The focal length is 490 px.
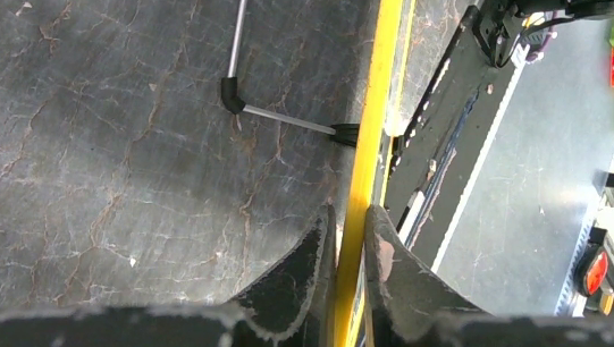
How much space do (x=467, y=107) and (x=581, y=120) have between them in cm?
33.5

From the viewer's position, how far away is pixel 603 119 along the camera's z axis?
2.609ft

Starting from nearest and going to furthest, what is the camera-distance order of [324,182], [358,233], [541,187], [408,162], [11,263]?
[358,233] → [11,263] → [324,182] → [408,162] → [541,187]

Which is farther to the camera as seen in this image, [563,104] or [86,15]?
[563,104]

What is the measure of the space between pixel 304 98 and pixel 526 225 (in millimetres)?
416

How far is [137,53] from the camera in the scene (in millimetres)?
296

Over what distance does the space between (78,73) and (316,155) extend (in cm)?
17.9

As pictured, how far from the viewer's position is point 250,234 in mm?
360

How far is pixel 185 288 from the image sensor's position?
33.3 cm

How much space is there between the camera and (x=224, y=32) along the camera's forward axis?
0.329 m

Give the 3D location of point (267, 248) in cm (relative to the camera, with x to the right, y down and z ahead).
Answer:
(-2.9, 5.6, 37.2)

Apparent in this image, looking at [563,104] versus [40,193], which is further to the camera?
[563,104]

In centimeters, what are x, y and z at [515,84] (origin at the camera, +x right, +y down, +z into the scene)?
(26.0, -11.1, 58.5)

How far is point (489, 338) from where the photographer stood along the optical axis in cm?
3.3

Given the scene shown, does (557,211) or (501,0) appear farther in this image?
(557,211)

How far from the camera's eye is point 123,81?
0.958ft

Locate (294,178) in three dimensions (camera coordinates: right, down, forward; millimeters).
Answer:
(-9, 4, 381)

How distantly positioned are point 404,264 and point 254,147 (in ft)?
0.875

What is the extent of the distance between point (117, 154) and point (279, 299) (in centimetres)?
24.0

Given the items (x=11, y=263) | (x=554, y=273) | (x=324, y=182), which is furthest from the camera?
(x=554, y=273)

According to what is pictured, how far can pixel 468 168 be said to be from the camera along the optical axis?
533 millimetres

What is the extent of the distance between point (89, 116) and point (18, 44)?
0.048 m

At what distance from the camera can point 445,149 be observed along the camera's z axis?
0.502 metres
